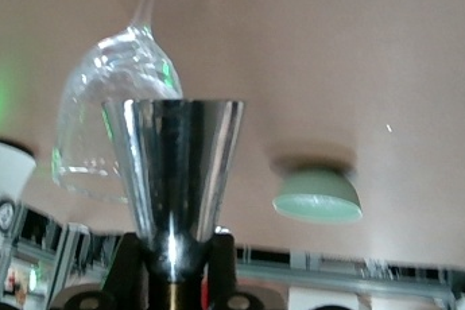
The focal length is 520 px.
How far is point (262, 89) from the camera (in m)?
0.596
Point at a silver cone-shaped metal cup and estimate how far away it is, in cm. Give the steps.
Pixel: (173, 144)
Edge pixels: (173, 100), (173, 282)
Apparent span = 282 − 100 = 182 px
Physical span ≈ 4.8 cm
Depth = focal length × physical span ÷ apparent span = 520 × 4.8 ÷ 182 = 13.7 cm
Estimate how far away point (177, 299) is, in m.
0.137
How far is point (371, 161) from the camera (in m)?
0.751
